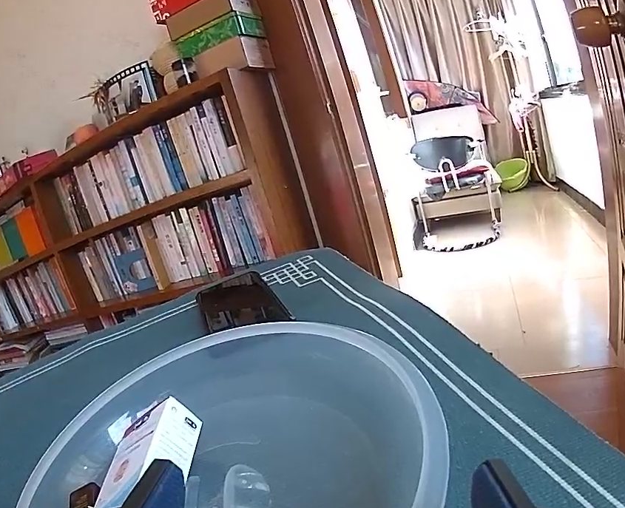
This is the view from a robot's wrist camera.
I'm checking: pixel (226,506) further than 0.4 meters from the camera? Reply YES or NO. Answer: NO
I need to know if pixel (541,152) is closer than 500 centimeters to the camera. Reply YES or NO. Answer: YES
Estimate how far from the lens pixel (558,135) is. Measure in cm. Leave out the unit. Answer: 363.9
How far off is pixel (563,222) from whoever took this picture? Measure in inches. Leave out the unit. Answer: 112.8
